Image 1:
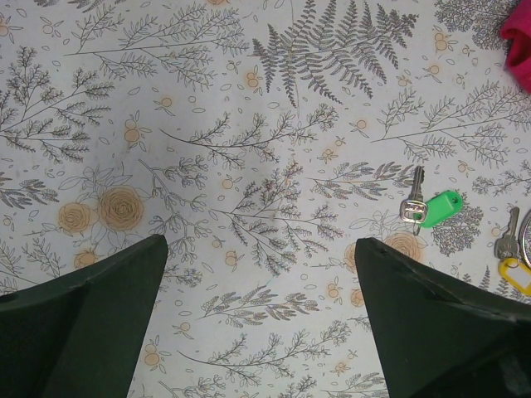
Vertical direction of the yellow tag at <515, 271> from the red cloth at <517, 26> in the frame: down
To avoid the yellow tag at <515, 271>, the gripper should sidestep left.
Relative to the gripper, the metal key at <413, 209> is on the right.
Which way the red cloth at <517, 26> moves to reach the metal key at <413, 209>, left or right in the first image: left.
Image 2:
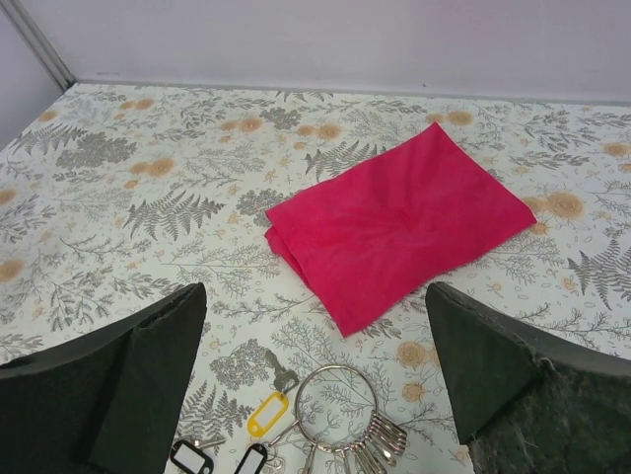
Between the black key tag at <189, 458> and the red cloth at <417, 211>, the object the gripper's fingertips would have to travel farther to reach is the red cloth.
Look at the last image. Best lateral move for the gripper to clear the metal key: right.
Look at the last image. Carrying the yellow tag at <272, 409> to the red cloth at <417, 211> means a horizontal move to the right in the frame.
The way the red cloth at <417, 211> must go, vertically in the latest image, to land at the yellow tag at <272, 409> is down.
